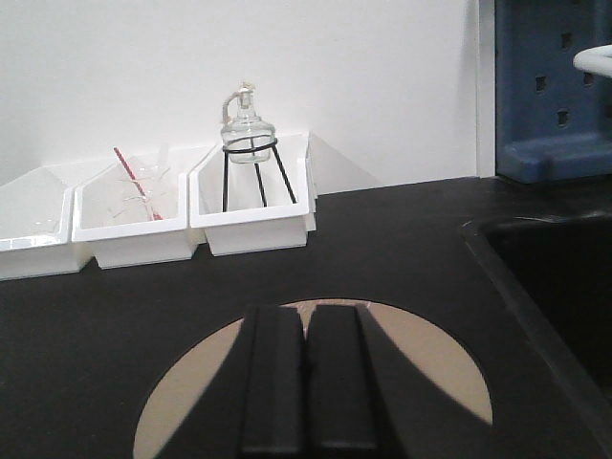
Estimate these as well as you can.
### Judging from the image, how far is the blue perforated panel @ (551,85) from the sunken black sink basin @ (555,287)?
Looks like 30.8 cm.

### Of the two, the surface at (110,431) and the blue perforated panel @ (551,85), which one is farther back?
The blue perforated panel @ (551,85).

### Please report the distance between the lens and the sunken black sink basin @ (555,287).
That's 62.0 cm.

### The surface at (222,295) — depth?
Somewhere near 53.9 cm.

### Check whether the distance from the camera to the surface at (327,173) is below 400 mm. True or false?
false

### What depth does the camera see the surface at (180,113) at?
It's about 78.8 cm away.

